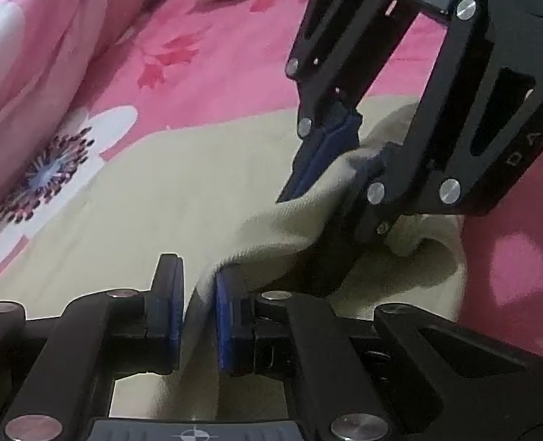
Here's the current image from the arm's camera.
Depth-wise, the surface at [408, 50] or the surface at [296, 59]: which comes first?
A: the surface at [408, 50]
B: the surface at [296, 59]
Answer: B
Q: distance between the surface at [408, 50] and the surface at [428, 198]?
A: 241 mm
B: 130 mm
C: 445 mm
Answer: A
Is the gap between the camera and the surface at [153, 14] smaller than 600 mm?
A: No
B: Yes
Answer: A
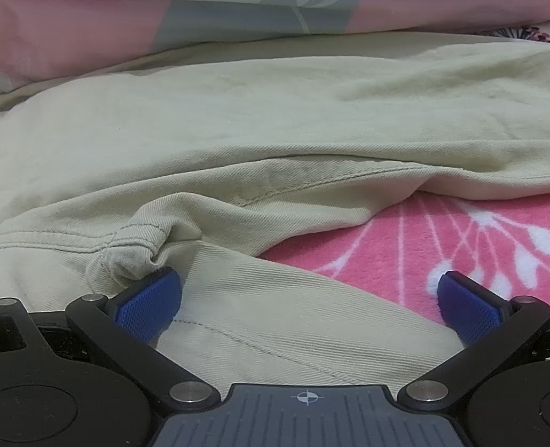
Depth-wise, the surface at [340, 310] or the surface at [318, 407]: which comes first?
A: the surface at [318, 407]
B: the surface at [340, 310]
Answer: A
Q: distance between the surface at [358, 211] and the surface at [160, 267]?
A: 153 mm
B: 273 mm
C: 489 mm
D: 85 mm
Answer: D
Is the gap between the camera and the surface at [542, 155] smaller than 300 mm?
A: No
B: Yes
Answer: B
